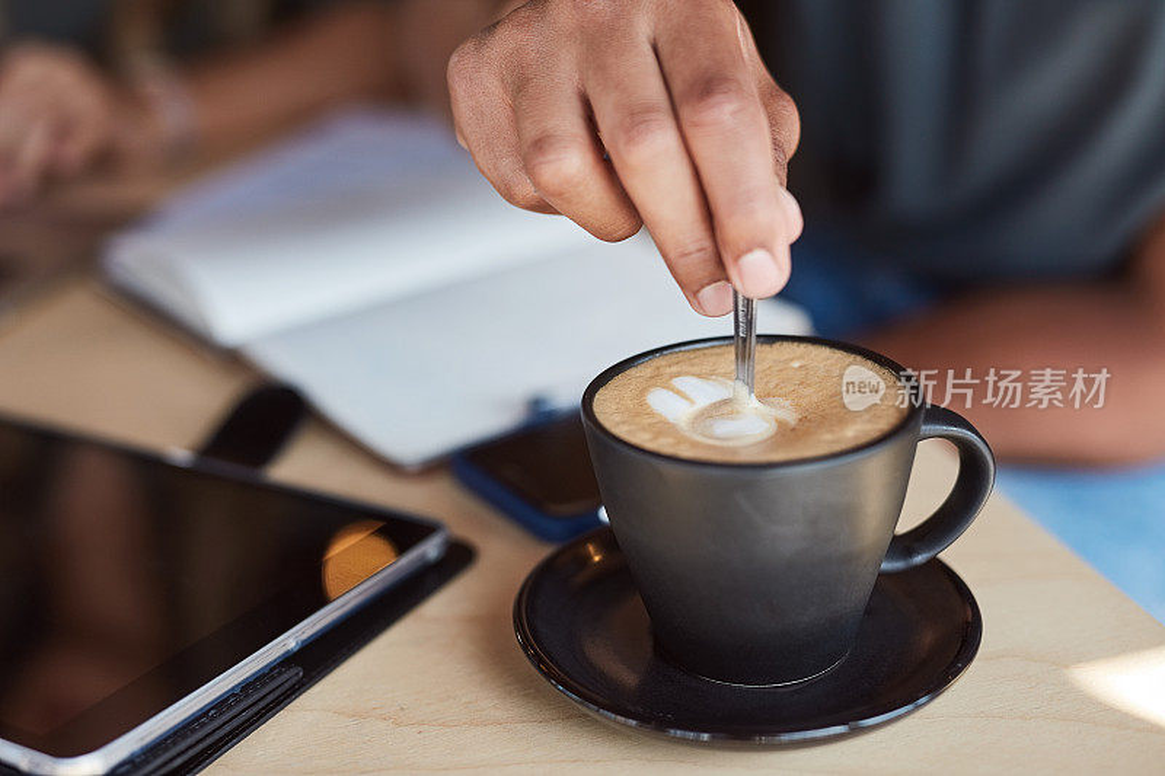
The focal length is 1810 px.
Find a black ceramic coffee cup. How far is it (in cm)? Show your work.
Location: (775, 535)
Endpoints: (629, 567), (990, 485)
Apparent size = sqrt((990 - 629)^2 + (567 - 485)^2) = 370 px
Real size ≈ 10.1 cm
Distance = focal length * real size / apparent size = 1810 * 10.1 / 370 = 49.4 cm
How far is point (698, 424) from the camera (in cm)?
50.3
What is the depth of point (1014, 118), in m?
1.008
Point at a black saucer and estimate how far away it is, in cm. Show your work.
Location: (693, 708)
Endpoints: (519, 642), (964, 668)
Apparent size = sqrt((964 - 519)^2 + (668 - 642)^2) = 446 px
Real size ≈ 12.6 cm
Distance = focal length * real size / apparent size = 1810 * 12.6 / 446 = 51.1 cm
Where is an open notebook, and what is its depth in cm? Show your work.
Location: (402, 284)
Endpoints: (117, 238), (798, 331)
Apparent size = sqrt((798 - 117)^2 + (331 - 238)^2) = 687 px
Real size ≈ 32.0 cm
Distance = focal length * real size / apparent size = 1810 * 32.0 / 687 = 84.3 cm
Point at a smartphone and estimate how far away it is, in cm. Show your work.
Location: (538, 476)
Endpoints: (465, 450), (600, 503)
Apparent size = sqrt((600 - 465)^2 + (503 - 450)^2) = 145 px
Real size ≈ 5.1 cm
Distance = focal length * real size / apparent size = 1810 * 5.1 / 145 = 63.7 cm
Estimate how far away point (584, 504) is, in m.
0.605
